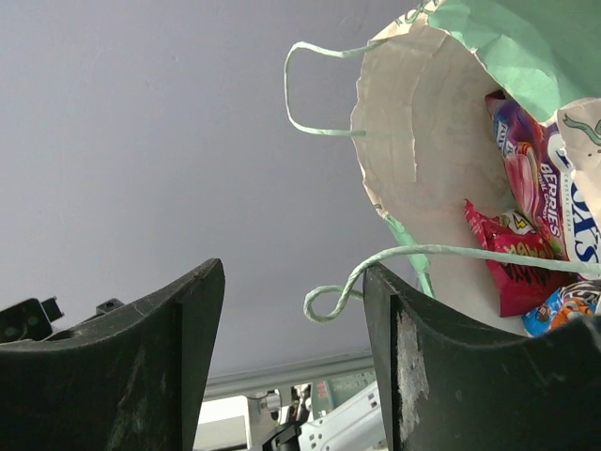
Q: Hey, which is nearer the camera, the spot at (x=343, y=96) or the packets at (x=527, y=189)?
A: The packets at (x=527, y=189).
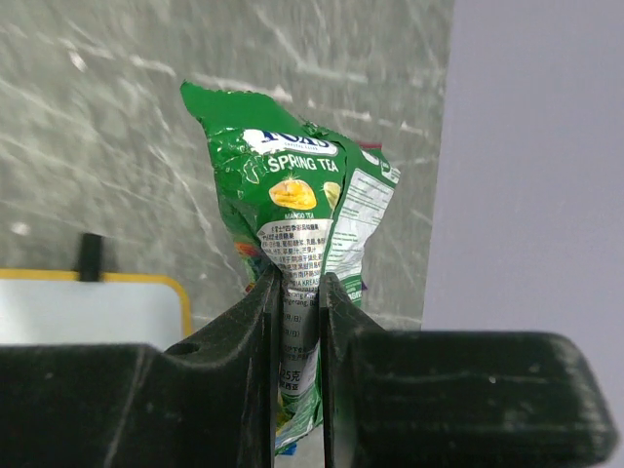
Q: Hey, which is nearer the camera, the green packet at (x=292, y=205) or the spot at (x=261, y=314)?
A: The spot at (x=261, y=314).
